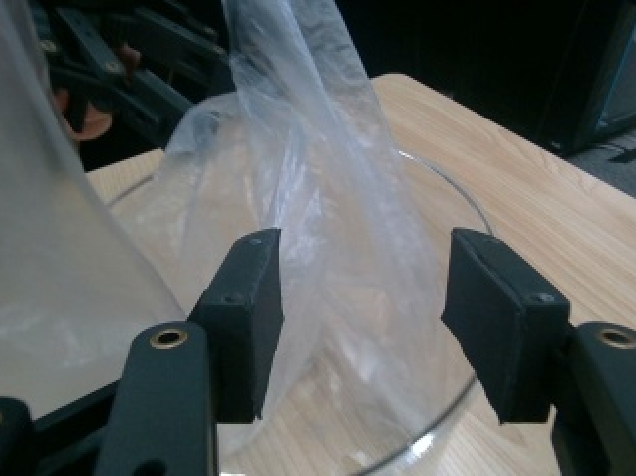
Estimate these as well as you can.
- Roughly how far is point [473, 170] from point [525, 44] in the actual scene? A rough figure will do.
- 1061 mm
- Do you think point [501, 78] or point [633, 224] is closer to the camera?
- Point [633, 224]
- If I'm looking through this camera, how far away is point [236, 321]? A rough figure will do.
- 67 mm
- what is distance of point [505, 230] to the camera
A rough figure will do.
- 371 mm
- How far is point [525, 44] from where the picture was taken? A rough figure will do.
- 1254 mm
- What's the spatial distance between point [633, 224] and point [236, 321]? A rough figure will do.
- 408 mm
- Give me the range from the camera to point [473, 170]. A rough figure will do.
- 437 mm
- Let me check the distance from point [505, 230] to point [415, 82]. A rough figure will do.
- 306 mm
